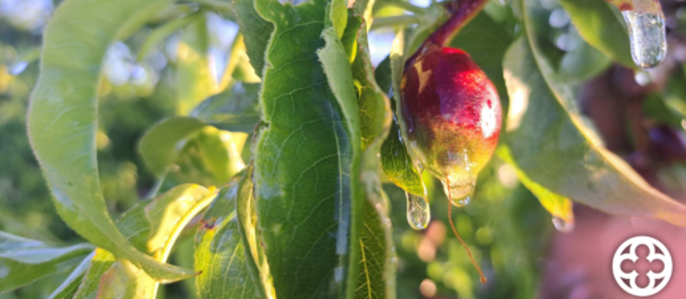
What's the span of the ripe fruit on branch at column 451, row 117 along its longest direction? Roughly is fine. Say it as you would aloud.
Two centimetres.
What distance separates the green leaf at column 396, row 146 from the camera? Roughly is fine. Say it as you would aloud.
Eight centimetres.
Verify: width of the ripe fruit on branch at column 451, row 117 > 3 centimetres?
No.
